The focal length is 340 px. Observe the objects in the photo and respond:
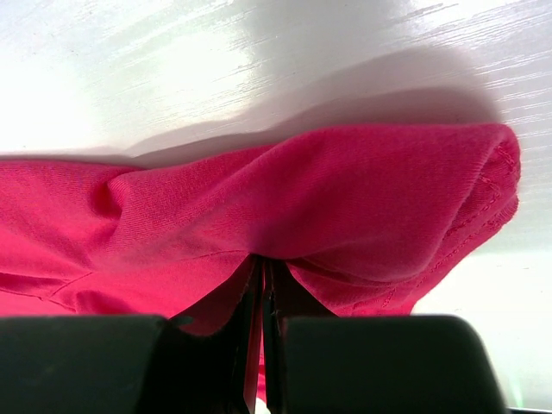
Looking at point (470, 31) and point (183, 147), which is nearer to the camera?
point (470, 31)

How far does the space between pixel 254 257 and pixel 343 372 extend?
0.324 feet

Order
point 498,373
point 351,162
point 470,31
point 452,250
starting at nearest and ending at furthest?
1. point 470,31
2. point 351,162
3. point 452,250
4. point 498,373

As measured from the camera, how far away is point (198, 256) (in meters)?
0.147

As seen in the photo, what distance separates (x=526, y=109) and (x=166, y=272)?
0.156 meters

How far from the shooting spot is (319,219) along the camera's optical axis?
0.113 meters

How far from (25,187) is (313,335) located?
0.466ft

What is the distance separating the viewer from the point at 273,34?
81mm

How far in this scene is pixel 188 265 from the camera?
0.159 metres

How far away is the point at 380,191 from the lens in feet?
0.334

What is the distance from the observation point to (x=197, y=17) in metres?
0.080

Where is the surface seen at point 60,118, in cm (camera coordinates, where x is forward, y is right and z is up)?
(11.0, -7.1, 3.0)

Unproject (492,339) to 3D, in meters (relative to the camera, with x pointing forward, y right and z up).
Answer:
(0.208, 0.132, -0.080)

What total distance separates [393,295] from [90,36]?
147 millimetres

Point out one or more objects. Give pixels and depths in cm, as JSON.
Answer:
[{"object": "cloth", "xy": [345, 203], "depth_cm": 10.7}]

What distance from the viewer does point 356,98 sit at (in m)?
0.092

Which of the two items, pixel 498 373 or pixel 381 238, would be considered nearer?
pixel 381 238

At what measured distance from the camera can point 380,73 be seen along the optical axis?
86mm
